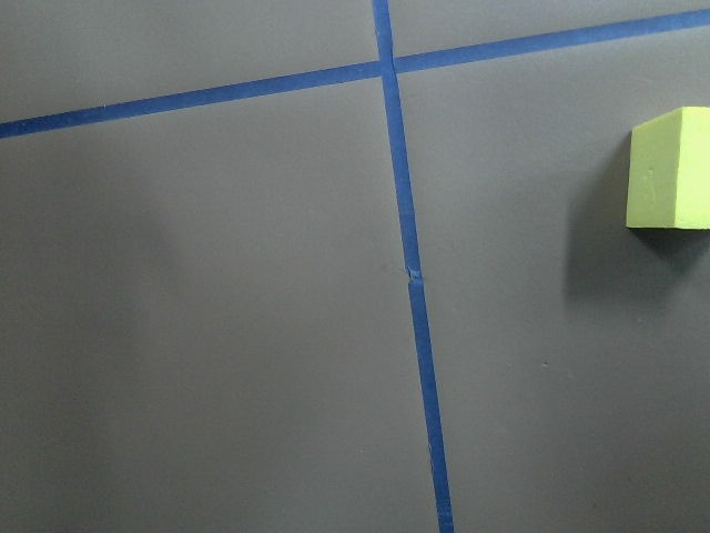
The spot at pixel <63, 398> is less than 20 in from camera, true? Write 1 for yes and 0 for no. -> 1
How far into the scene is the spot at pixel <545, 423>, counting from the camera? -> The spot at pixel <545, 423> has a depth from the camera of 13.4 in.
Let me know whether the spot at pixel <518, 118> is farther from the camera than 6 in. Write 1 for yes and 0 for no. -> 1
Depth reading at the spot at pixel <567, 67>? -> The spot at pixel <567, 67> lies at roughly 12.5 in from the camera.
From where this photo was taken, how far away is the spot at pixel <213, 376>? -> Seen from the camera, the spot at pixel <213, 376> lies at a depth of 13.9 in.
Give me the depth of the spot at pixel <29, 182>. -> The distance between the lens and the spot at pixel <29, 182> is 13.8 in.
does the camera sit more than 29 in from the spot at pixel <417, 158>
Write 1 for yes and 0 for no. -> 0
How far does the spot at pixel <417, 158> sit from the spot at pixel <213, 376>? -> The actual distance between the spot at pixel <213, 376> and the spot at pixel <417, 158> is close to 7.9 in.
